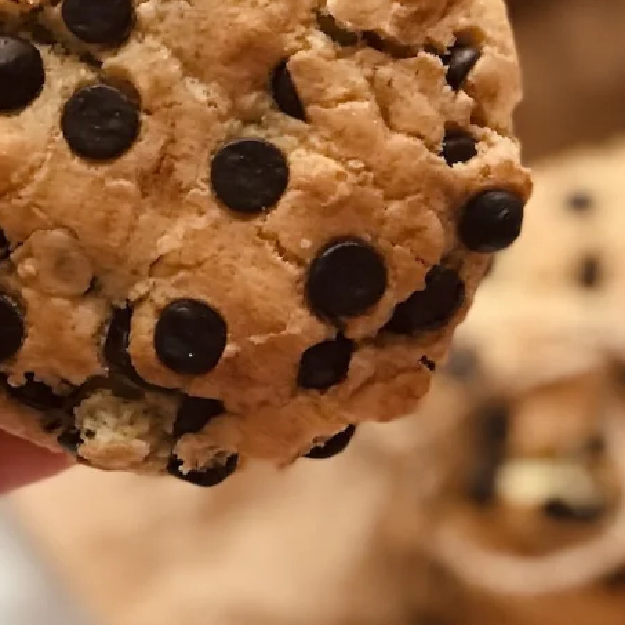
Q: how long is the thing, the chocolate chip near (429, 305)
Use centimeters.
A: 1.1 cm
